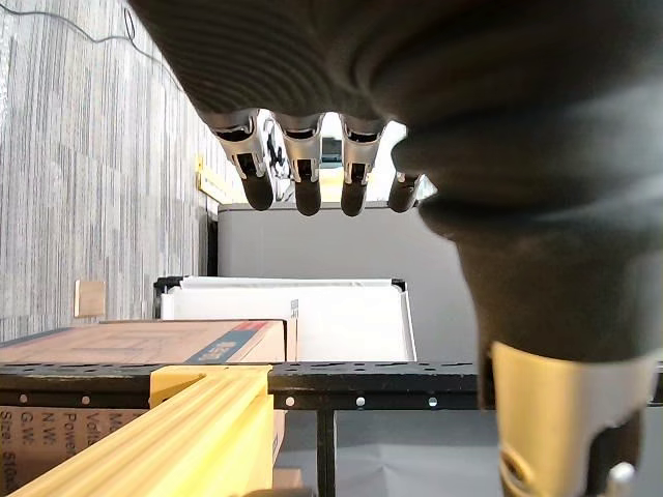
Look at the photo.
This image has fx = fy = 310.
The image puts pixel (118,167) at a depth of 104.1 centimetres.
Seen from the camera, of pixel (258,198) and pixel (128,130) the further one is pixel (128,130).
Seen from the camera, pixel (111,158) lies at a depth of 101.3 centimetres.
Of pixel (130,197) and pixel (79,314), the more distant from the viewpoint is pixel (130,197).
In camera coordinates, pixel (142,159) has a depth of 115.3 centimetres.
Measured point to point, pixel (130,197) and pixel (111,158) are 13.5 centimetres apart.
